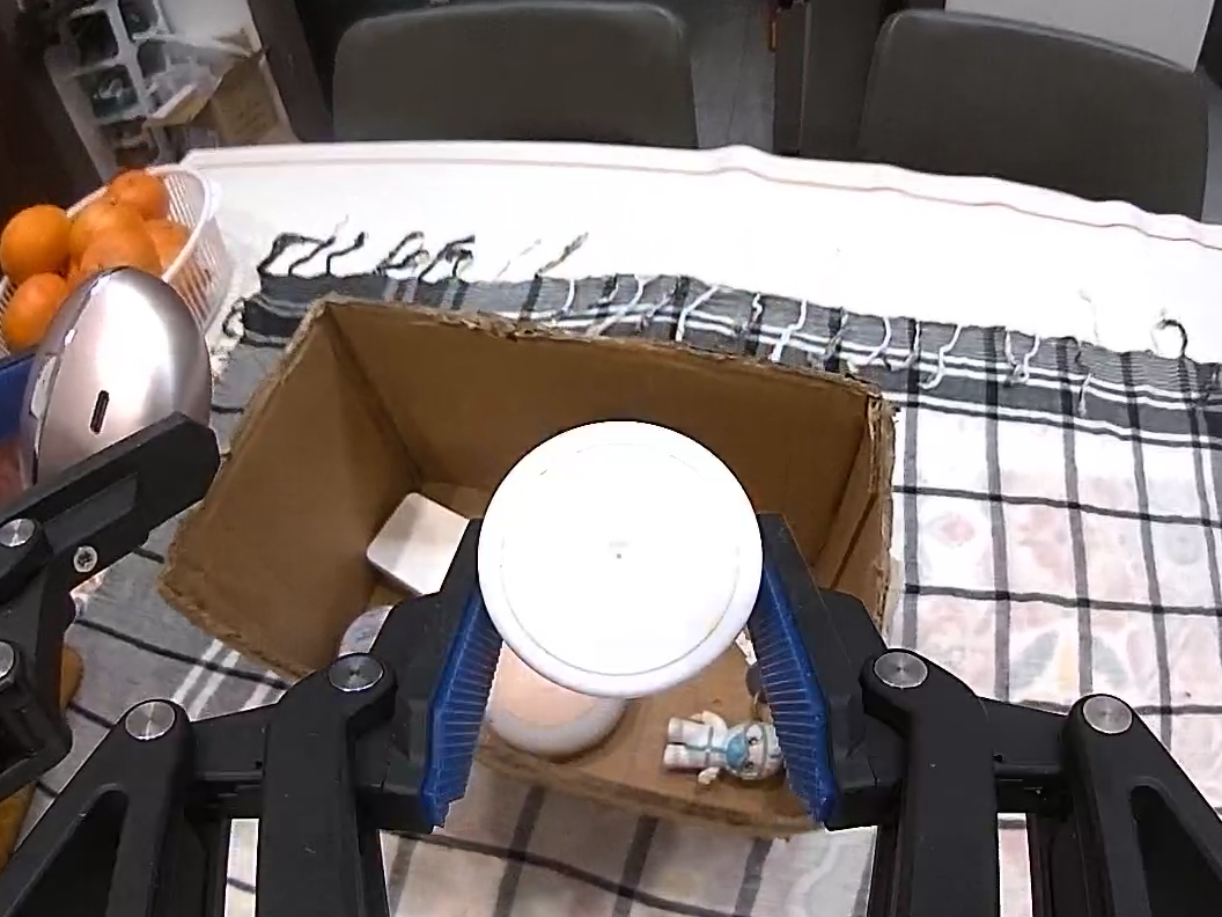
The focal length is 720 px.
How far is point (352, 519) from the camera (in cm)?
32.4
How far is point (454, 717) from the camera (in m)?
0.077
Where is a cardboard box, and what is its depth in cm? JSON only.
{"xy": [383, 398], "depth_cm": 33.2}
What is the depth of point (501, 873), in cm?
25.5
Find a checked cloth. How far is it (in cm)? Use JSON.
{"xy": [1148, 529], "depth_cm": 32.7}
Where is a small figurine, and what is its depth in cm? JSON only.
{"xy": [712, 749], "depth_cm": 26.4}
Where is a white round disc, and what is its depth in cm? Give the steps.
Pixel: (621, 540)
Endpoints: (521, 656), (718, 459)
Span in the image = √((718 - 521)² + (656 - 459)²) = 279 px
Real span ≈ 3.8 cm
Distance from the camera = focal length · real span / span in the image = 720 · 3.8 / 279 = 9.8 cm
